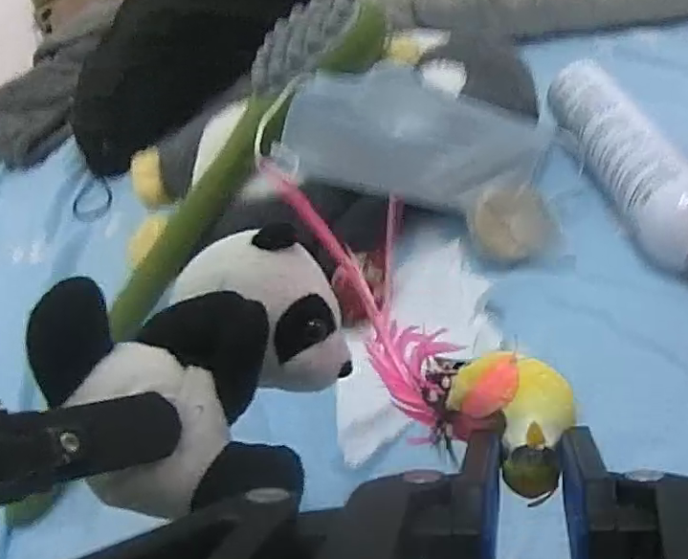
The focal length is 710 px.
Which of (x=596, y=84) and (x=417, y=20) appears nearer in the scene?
(x=596, y=84)

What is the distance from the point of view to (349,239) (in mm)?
494

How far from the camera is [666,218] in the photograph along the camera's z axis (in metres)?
0.390

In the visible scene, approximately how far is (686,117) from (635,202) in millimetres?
154

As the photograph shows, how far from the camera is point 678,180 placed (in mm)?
393

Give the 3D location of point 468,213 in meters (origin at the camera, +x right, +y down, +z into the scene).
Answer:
(0.082, -0.044, 0.464)

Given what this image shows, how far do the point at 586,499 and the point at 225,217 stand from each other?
41.0 cm

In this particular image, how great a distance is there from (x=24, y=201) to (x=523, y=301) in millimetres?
653

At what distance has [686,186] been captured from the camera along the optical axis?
38.8cm

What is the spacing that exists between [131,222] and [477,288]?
14.93 inches

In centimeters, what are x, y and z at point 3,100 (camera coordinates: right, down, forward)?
(-57.5, -28.1, 104.9)

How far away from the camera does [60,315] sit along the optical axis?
0.673 feet

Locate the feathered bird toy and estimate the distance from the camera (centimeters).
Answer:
[527,402], 14.5 centimeters

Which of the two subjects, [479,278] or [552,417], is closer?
[552,417]

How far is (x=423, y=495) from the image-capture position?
0.317 feet

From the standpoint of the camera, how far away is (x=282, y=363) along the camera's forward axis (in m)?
0.236

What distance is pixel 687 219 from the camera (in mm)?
380

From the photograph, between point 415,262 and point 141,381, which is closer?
point 141,381
